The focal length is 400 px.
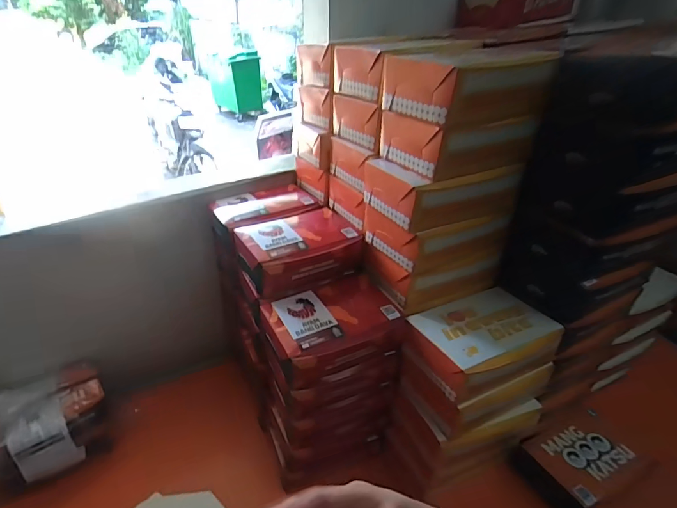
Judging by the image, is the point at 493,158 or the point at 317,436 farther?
the point at 317,436

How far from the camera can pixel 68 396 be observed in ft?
2.108

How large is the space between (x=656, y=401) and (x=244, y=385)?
3.986 feet

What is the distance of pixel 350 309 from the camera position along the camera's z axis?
1.849 feet

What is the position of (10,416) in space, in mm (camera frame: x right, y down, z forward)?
(-519, 257, 583)

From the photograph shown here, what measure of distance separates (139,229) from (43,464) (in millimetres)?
415

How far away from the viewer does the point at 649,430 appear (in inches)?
53.09

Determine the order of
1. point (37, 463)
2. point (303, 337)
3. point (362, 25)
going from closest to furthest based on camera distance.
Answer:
point (303, 337) → point (37, 463) → point (362, 25)

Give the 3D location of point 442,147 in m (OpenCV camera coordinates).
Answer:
(0.113, -0.119, 0.459)

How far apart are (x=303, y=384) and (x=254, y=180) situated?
0.409 m

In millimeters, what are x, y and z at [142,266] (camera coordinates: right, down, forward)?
(-372, 23, 721)

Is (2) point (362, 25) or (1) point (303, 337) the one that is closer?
(1) point (303, 337)

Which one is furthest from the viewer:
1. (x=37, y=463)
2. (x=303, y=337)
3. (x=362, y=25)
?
(x=362, y=25)

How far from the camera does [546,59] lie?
1.482 feet

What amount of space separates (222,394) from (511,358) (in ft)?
1.693

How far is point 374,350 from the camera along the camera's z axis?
0.544 m

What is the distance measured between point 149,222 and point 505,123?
1.970 ft

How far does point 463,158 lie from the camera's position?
49.8cm

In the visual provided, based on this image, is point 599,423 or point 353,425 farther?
point 599,423

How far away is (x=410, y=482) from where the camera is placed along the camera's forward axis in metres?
0.647

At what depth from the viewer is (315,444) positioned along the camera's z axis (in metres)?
0.697

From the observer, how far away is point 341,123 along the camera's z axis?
0.618 metres

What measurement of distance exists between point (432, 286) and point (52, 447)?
668 mm
